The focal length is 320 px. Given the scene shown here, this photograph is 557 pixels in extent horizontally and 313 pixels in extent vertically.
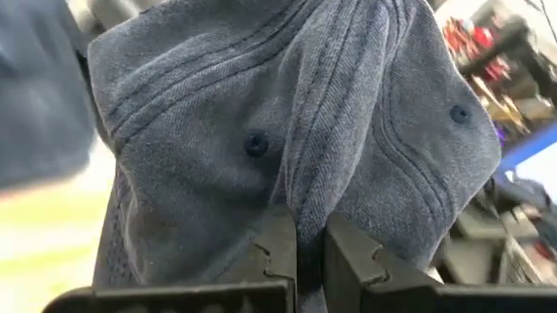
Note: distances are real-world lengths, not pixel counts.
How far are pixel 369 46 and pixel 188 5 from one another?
0.07 m

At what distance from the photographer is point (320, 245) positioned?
0.300ft

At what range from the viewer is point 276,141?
113 mm

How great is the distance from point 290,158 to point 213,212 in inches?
1.38

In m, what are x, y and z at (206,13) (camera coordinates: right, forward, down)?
(-0.028, 0.125, -0.056)

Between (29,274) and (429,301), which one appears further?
(29,274)

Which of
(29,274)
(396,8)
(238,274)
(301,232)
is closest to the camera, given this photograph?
(238,274)

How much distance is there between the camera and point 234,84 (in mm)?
116

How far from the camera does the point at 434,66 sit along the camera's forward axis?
12.9 centimetres

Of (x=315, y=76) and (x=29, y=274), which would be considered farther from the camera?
(x=29, y=274)

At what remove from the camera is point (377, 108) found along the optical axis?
125 mm

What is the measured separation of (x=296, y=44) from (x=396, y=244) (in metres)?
0.08

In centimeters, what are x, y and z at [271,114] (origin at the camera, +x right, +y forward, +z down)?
(-0.3, 11.5, -1.5)

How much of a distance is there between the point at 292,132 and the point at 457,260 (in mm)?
1070

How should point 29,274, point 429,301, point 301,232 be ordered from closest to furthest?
1. point 429,301
2. point 301,232
3. point 29,274

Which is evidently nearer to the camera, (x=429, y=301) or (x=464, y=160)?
(x=429, y=301)

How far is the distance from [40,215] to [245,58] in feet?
1.45

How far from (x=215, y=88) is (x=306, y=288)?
74 millimetres

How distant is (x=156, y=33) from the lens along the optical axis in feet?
0.41

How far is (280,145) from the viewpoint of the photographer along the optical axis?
4.44 inches

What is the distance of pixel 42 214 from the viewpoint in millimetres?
417

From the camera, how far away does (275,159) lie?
0.372 ft

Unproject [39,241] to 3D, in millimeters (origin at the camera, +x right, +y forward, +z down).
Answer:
(-305, 398, 109)
